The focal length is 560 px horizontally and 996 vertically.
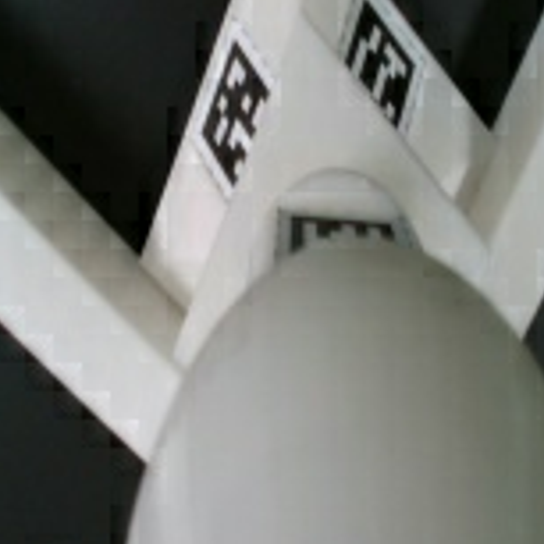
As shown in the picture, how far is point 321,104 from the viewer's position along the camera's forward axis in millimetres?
128

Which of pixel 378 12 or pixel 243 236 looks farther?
pixel 378 12

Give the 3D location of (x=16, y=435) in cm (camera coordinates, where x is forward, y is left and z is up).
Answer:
(21.1, 9.2, -3.3)

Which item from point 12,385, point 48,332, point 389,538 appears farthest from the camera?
point 12,385

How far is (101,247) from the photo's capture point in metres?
0.181

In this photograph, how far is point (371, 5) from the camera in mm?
172

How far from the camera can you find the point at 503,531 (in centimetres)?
6.7

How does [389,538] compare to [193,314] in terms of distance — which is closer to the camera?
[389,538]

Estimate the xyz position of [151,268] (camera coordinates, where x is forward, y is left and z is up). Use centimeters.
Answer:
(18.9, 4.0, 0.1)

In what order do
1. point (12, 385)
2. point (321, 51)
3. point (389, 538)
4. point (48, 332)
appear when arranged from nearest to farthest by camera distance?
1. point (389, 538)
2. point (321, 51)
3. point (48, 332)
4. point (12, 385)

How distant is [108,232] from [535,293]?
137 mm

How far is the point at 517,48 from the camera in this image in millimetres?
185

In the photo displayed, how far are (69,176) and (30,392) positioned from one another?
0.049m

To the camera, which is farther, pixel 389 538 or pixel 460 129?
pixel 460 129

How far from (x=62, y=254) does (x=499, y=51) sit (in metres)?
0.143

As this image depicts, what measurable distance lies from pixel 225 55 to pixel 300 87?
0.179 feet

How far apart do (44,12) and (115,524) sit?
10.6 centimetres

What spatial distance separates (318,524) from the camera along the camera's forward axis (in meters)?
0.067

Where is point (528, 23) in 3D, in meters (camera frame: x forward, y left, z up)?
(0.184, -0.085, 0.047)

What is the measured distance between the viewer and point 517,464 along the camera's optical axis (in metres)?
0.070

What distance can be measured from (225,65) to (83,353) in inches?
2.53

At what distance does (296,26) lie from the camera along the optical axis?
12.6cm

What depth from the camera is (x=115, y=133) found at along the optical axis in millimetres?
191
